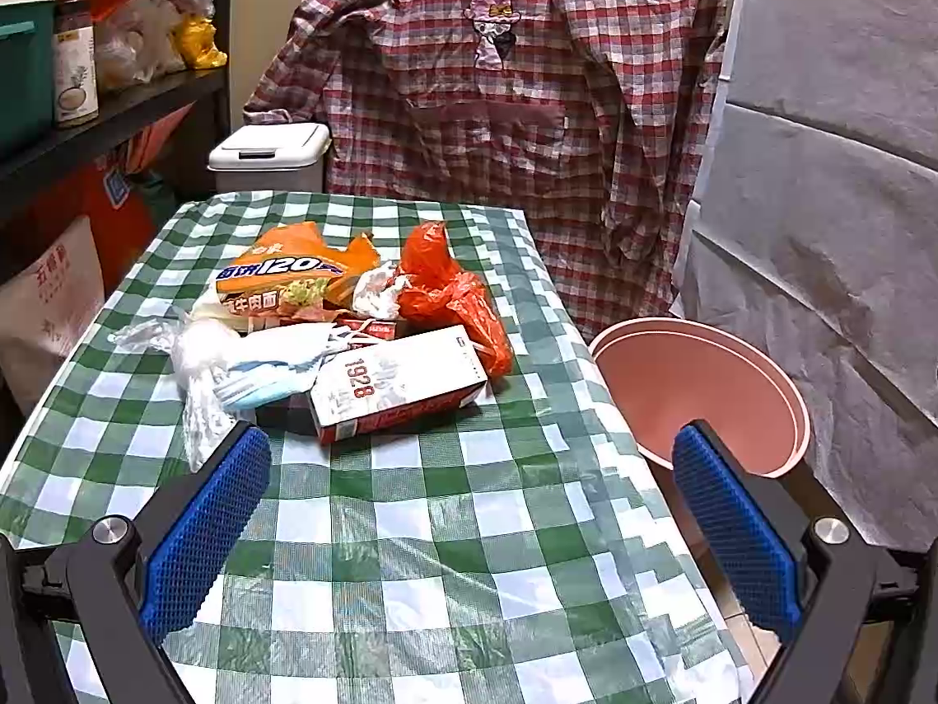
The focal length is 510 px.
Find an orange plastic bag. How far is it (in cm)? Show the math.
Pixel: (442, 296)
Edges: (423, 324), (483, 285)
Size in the image = √((483 - 423)² + (324 - 285)²) = 72 px
True size ≈ 5.9 cm
Distance from the camera = focal length · true size / size in the image = 510 · 5.9 / 72 = 41.8 cm
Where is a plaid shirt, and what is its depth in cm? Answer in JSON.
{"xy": [534, 68], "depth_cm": 82.7}
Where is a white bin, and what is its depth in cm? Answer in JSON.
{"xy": [264, 154], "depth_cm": 76.9}
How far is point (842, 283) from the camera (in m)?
0.413
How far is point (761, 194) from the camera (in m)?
0.548
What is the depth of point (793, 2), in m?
0.450
